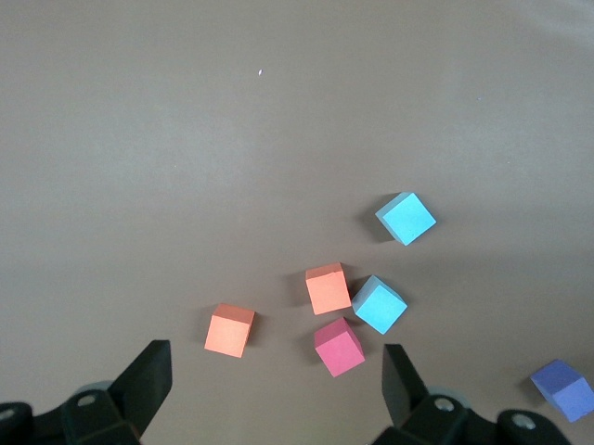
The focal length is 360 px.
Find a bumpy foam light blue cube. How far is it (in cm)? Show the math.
Pixel: (405, 217)
Endpoints: (391, 200), (419, 235)
Apparent size = √((419 − 391)² + (235 − 200)²) = 45 px
Physical size ≈ 6.8 cm
Distance = focal length × physical size ÷ apparent size = 360 × 6.8 ÷ 45 = 54.4 cm
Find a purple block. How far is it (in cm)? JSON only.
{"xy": [563, 387], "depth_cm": 58.9}
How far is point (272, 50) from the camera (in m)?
0.571
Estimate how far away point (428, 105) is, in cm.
58.3
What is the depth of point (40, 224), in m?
0.610
